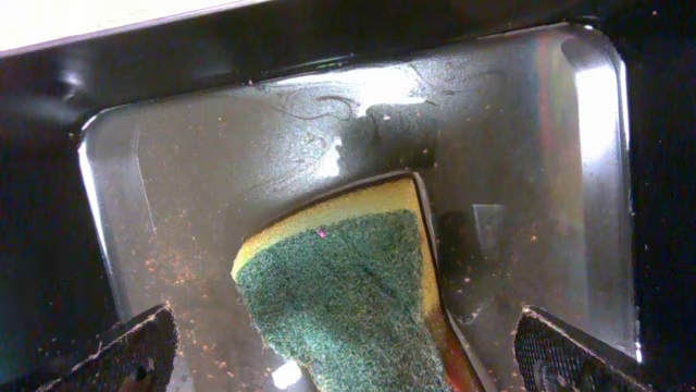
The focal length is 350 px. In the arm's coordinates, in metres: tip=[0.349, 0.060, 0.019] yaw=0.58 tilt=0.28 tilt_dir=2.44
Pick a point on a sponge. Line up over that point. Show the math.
Sponge: pixel (334, 270)
Going straight down, the gripper lands at: (344, 324)
Error right in the picture ≈ -0.003 m
Error up in the picture ≈ 0.016 m
Picture right, in the arm's axes = (cos(yaw), sin(yaw)) = (cos(0.58), sin(0.58)) = (0.836, 0.548)
Picture up, in the arm's axes = (-sin(yaw), cos(yaw)) = (-0.548, 0.836)
Move = error right × picture right + error up × picture up = -0.003 × (0.836, 0.548) + 0.016 × (-0.548, 0.836) = (-0.011, 0.012) m
New position = tip + move = (0.349, 0.060) + (-0.011, 0.012) = (0.338, 0.072) m
Distance to move = √((-0.011)² + 0.012²) = 0.016 m
Already lined up (within 0.02 m)? 0.016 < 0.02, so yes
